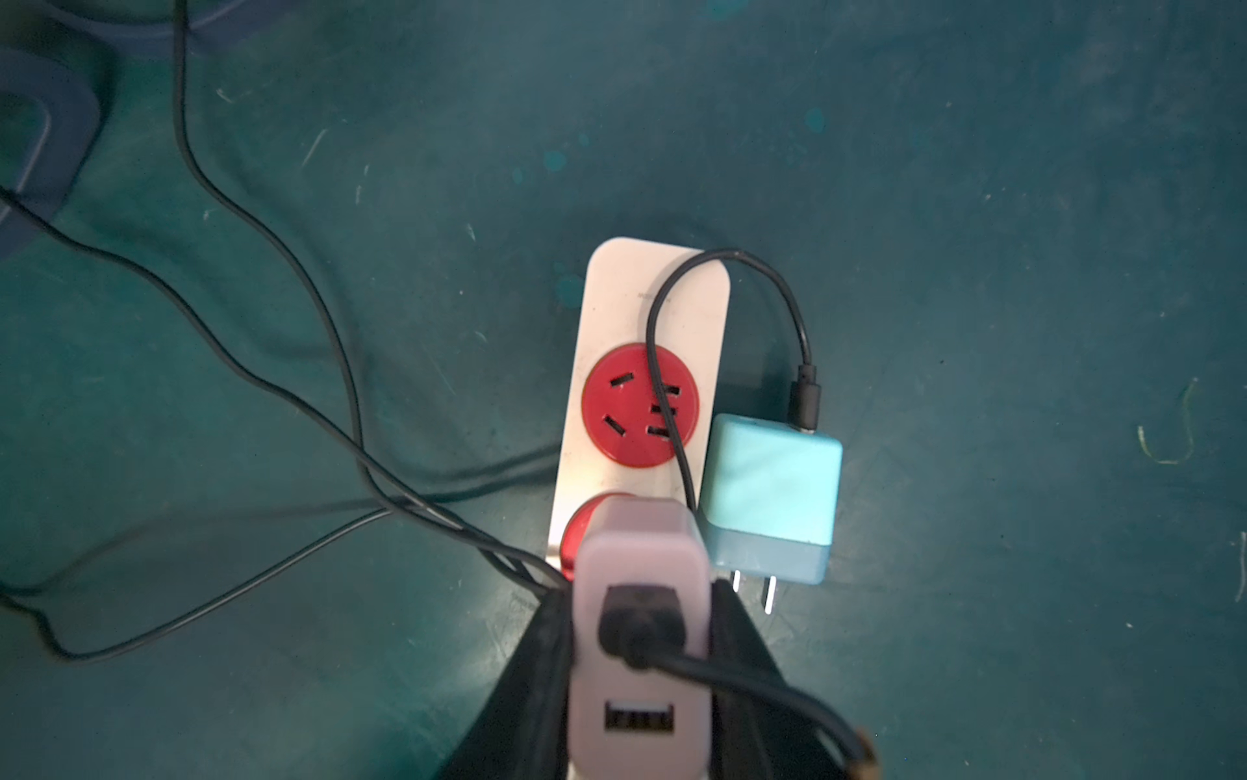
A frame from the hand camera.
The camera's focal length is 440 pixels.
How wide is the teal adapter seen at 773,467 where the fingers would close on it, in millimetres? 44 millimetres
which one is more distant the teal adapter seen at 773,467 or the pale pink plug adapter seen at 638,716 The teal adapter
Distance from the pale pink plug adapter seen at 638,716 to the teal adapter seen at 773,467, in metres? 0.094 metres
